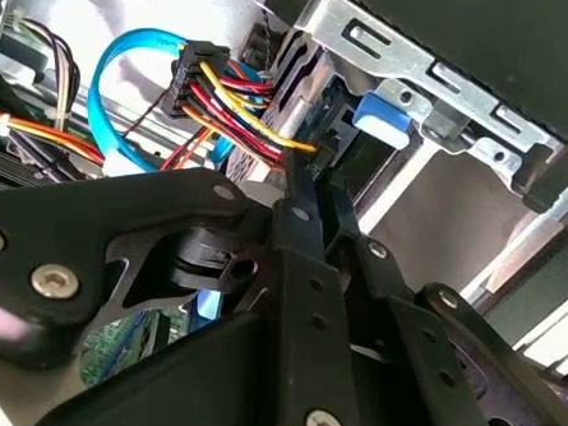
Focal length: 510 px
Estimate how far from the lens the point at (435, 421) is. About 75 mm
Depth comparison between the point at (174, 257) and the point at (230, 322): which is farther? The point at (174, 257)
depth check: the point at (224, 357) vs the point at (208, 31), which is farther The point at (208, 31)
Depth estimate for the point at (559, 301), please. About 164 mm
